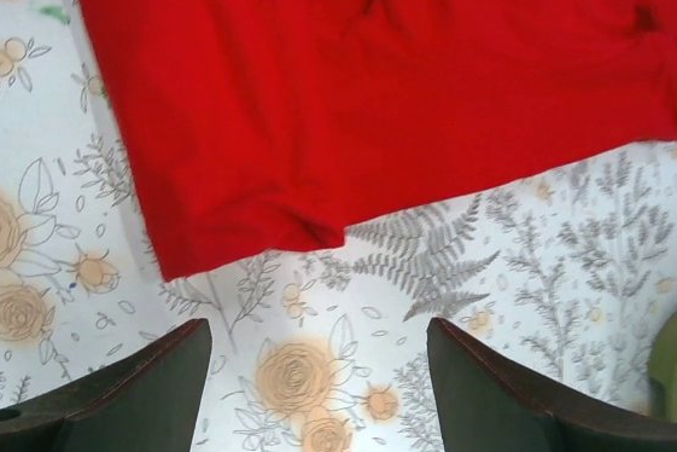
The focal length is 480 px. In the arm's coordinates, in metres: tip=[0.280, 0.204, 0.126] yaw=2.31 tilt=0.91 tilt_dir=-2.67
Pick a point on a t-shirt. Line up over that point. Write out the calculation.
T-shirt: at (357, 106)
Going straight down, the gripper lands at: (253, 302)
Gap right in the image ≈ 0.056 m
Gap up in the image ≈ 0.107 m
Image right, in the arm's axes = (cos(yaw), sin(yaw)) = (cos(2.31), sin(2.31)) = (-0.674, 0.739)
Image up, in the arm's axes = (-sin(yaw), cos(yaw)) = (-0.739, -0.674)
Move = gap right × image right + gap up × image up = 0.056 × (-0.674, 0.739) + 0.107 × (-0.739, -0.674) = (-0.117, -0.031) m
New position = tip + move = (0.280, 0.204) + (-0.117, -0.031) = (0.163, 0.173) m
Distance to move = √((-0.117)² + (-0.031)²) = 0.121 m
Already lined up (within 0.02 m)? 0.121 ≥ 0.02, so no
